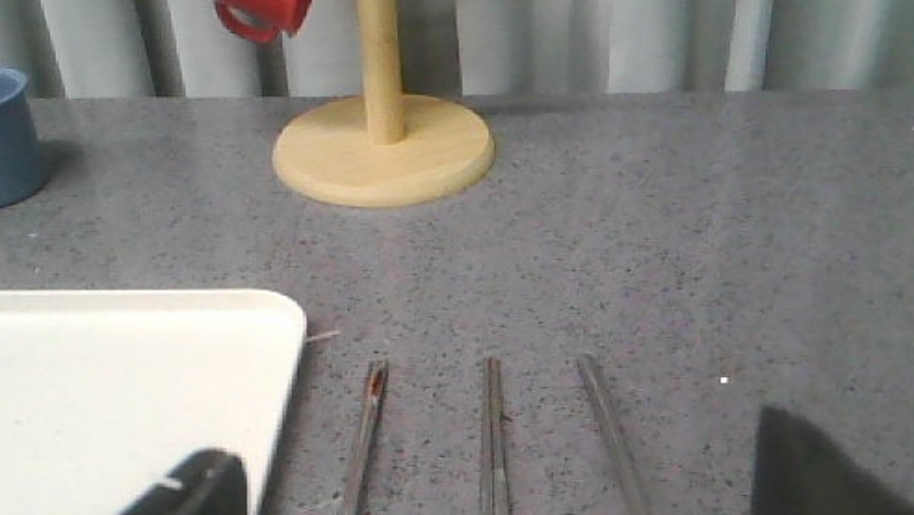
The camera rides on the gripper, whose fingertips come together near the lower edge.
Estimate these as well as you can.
- Estimate how much forward motion is left before the fingertips draw even with the white plate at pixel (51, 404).
A. 14 cm
B. 3 cm
C. 7 cm
D. 27 cm
- D. 27 cm
- Tell me which way, left or right, the TCP should go for the white plate.
A. right
B. left
- B. left
